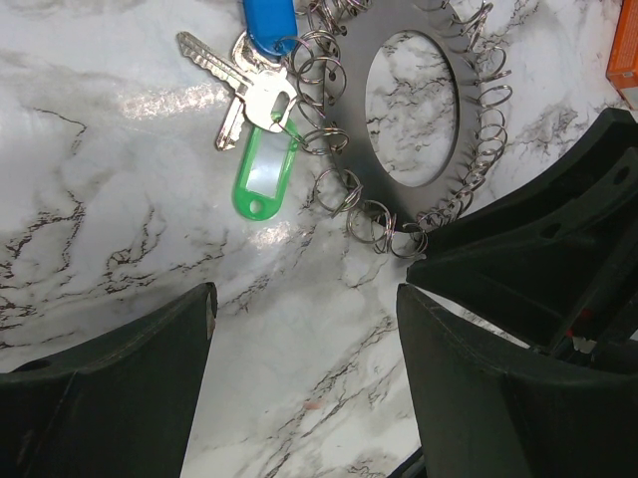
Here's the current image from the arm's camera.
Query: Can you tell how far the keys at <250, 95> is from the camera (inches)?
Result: 6.4 inches.
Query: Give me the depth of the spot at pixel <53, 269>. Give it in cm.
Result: 13.2 centimetres.
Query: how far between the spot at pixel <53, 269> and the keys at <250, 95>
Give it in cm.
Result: 10.0 centimetres.
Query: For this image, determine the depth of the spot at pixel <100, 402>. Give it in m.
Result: 0.073 metres.
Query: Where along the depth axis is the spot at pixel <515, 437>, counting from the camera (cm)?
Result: 6.0 centimetres.
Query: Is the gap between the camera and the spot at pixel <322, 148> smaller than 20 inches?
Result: Yes.
